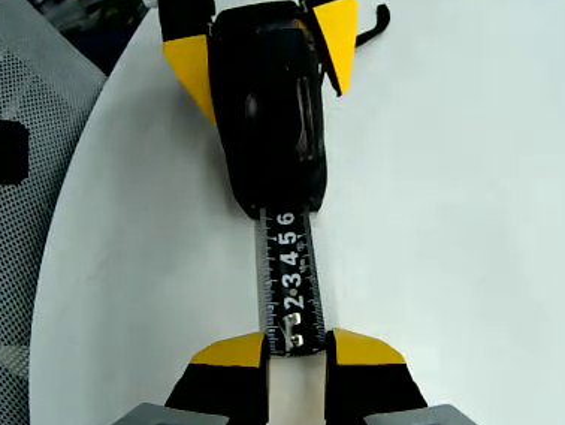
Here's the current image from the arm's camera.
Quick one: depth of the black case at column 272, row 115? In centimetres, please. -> Its depth is about 12.1 cm.
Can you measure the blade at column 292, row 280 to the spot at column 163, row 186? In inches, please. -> About 3.7 in.
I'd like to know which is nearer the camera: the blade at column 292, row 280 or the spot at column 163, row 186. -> The closer one is the blade at column 292, row 280.
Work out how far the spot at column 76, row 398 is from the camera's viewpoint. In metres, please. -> 0.119 m, roughly.
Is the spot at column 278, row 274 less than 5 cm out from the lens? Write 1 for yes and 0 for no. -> 0
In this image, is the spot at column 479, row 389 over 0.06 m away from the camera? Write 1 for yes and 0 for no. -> 1
